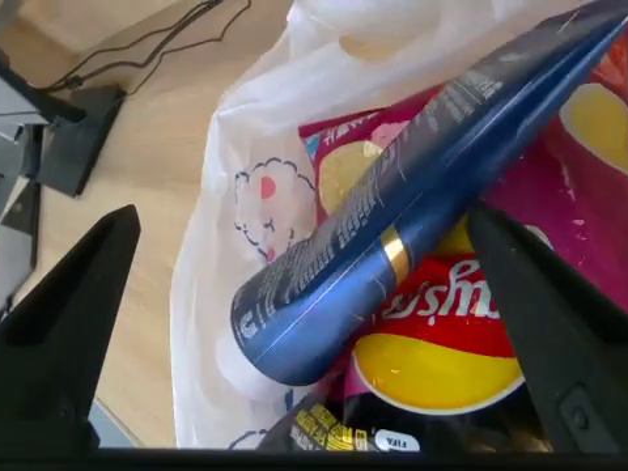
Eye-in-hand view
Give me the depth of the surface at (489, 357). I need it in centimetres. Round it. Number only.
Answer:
13
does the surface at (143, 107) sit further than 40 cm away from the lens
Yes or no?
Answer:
Yes
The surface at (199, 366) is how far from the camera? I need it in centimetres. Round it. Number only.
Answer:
19
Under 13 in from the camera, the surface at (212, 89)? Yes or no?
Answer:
No
